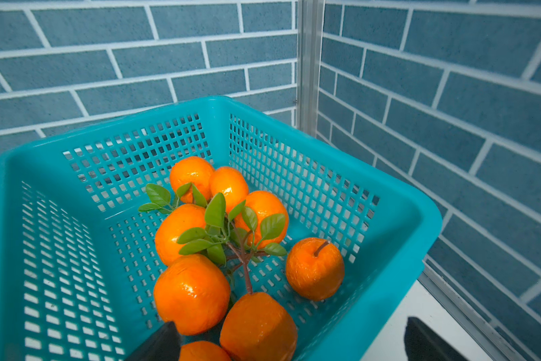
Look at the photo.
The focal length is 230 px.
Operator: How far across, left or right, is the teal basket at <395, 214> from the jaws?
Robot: Right: 9.4 centimetres.
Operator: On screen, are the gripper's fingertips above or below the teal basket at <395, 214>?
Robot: Below.
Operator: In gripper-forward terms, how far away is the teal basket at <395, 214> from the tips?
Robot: 10.5 centimetres.
